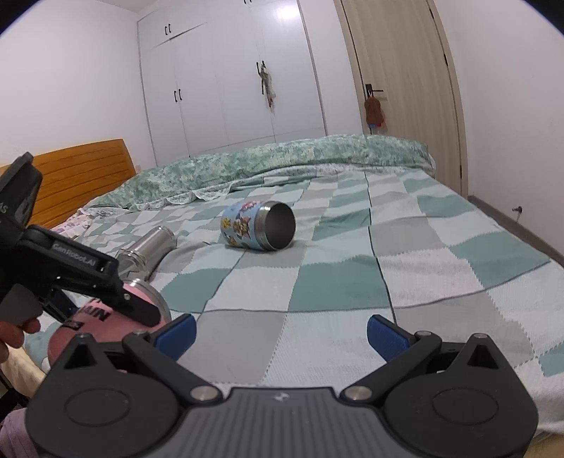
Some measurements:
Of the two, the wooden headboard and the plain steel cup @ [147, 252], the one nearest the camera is the plain steel cup.
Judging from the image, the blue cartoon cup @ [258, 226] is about 4.9 inches long.
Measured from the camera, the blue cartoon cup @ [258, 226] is 14.9 inches away.
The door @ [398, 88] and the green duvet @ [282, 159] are 57.7 inches apart.
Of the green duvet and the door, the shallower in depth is the green duvet.
